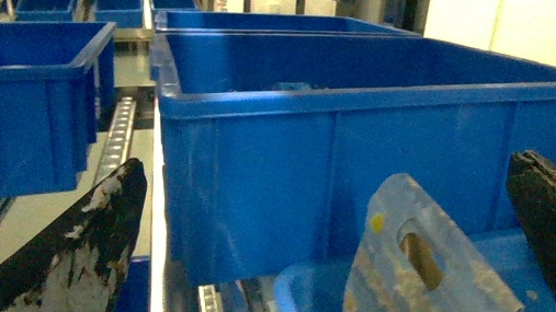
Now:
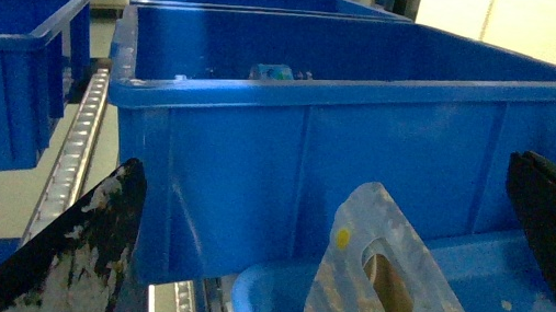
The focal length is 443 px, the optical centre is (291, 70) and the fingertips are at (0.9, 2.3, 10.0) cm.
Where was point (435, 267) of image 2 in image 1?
[461, 234]
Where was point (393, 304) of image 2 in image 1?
[425, 275]
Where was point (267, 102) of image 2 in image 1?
[300, 109]
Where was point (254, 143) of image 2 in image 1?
[290, 149]
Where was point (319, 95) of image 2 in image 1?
[346, 102]
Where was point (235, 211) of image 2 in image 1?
[273, 214]
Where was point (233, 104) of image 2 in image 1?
[270, 112]
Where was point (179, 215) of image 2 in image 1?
[223, 219]
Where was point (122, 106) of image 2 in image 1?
[172, 118]
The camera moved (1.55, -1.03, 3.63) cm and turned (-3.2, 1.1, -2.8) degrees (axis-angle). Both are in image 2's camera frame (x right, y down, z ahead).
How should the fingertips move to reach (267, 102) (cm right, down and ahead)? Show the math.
Match in image 1: (300, 109)
Lens distortion: small
Without the rotation = (300, 109) rotated by (3.2, -1.1, 2.8) degrees = (290, 84)
Shift in x = 290 - 267 = 23 px
Pixels from centre = 290 - 291 = -1 px
Depth = (focal length * move right - pixels from centre * move ahead) / shift = (443 * 1.55 - (-1) * 3.63) / 23 = (686.65 - (-3.63)) / 23 = 690.28 / 23 = 30.0 cm
Right of the camera = (x - centre x) * depth / focal length = (267 - 291) * 30.0 / 443 = -1.6 cm
Down from the camera = (y - centre y) * depth / focal length = (102 - 70) * 30.0 / 443 = 2.2 cm
Offset = (right, down, depth) - fingertips = (-1.6, 2.2, 30.0) - (0.9, 2.3, 10.0) = (-2.5, -0.1, 20.0) cm
Would the fingertips close on that exact spot? no
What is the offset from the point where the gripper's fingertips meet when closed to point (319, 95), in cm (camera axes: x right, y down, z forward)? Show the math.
Match in image 1: (346, 102)
Lens distortion: small
Without the rotation = (346, 102) rotated by (3.2, -1.1, 2.8) degrees = (336, 80)
Shift in x = 336 - 319 = 17 px
Pixels from centre = 336 - 291 = 45 px
Depth = (focal length * move right - pixels from centre * move ahead) / shift = (443 * 1.55 - 45 * 3.63) / 17 = (686.65 - 163.35) / 17 = 523.3 / 17 = 30.8 cm
Right of the camera = (x - centre x) * depth / focal length = (319 - 291) * 30.8 / 443 = 1.9 cm
Down from the camera = (y - centre y) * depth / focal length = (95 - 70) * 30.8 / 443 = 1.7 cm
Offset = (right, down, depth) - fingertips = (1.9, 1.7, 30.8) - (0.9, 2.3, 10.0) = (1.0, -0.6, 20.8) cm
Would the fingertips close on that exact spot? no
